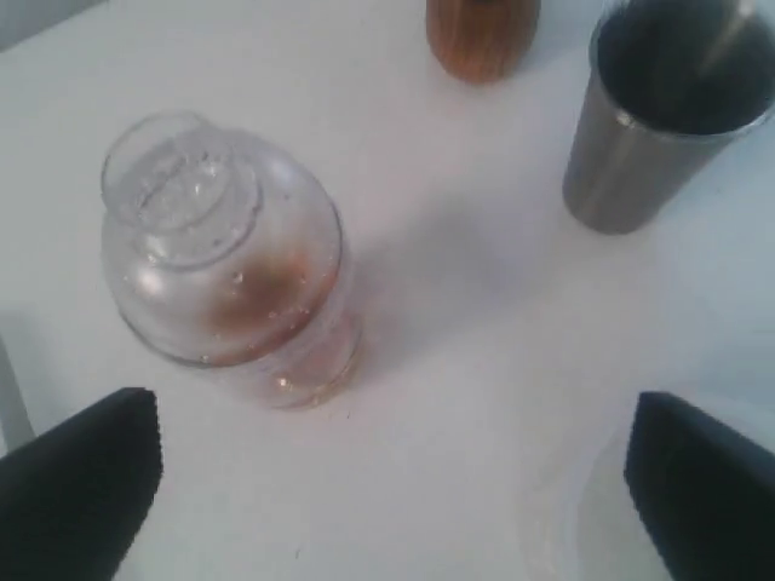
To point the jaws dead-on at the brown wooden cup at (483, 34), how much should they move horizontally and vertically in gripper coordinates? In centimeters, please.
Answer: 6.0 cm to the right, 7.5 cm up
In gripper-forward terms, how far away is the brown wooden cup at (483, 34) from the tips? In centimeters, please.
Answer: 30.3 cm
